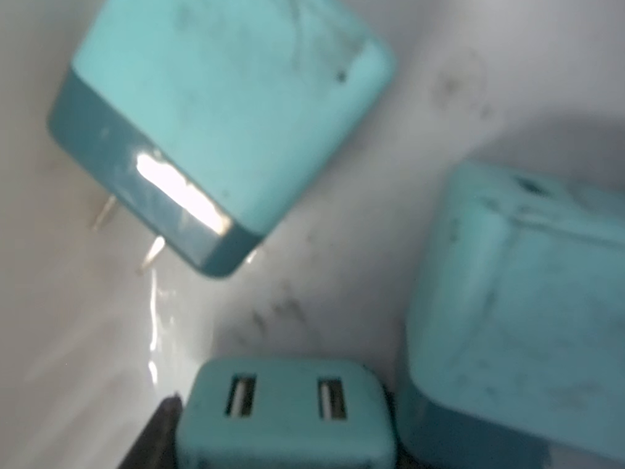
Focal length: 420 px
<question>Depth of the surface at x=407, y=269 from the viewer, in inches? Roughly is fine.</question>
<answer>4 in or so.</answer>
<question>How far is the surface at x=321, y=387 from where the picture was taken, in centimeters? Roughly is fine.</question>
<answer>8 cm or so.</answer>
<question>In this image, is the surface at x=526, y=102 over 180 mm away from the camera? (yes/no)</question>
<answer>No.</answer>
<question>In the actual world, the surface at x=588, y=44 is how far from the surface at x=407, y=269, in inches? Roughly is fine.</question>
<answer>I get 2 in.</answer>
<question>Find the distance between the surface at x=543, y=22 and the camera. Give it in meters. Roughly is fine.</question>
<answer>Close to 0.07 m.</answer>
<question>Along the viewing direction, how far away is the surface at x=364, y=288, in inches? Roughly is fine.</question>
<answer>Around 4 in.</answer>
